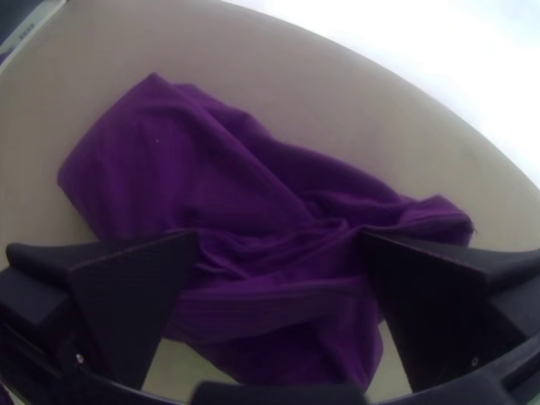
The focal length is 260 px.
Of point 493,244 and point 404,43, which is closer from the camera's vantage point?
point 493,244

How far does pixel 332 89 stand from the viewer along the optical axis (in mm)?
230

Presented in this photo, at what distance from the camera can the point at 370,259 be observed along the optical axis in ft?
0.308

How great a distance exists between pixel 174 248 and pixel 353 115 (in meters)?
0.201

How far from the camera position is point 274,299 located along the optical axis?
0.331ft

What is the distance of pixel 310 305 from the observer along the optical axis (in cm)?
10.2

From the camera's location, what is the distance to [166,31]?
0.268m

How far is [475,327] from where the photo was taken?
0.039m

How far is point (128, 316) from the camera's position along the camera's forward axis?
0.062 metres

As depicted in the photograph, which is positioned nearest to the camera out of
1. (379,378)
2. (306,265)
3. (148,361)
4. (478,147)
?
(148,361)

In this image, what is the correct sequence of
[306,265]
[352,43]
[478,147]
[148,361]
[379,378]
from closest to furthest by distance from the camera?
1. [148,361]
2. [306,265]
3. [379,378]
4. [478,147]
5. [352,43]

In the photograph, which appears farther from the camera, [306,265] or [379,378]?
[379,378]

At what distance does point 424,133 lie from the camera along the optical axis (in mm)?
215

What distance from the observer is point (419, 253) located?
6.2 centimetres

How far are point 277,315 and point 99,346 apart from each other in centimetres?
7.3

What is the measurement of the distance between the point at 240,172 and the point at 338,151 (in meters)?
0.105

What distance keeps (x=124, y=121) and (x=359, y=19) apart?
0.324m

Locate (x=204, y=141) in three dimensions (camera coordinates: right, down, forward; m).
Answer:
(-0.043, -0.039, 0.160)

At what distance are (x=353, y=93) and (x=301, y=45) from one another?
0.283ft

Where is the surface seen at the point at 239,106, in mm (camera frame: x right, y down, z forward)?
(-29, -88, 227)

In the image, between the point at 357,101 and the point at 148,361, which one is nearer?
the point at 148,361

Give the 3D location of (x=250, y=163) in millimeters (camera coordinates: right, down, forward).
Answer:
(-11, -22, 144)

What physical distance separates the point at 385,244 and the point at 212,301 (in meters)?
0.072
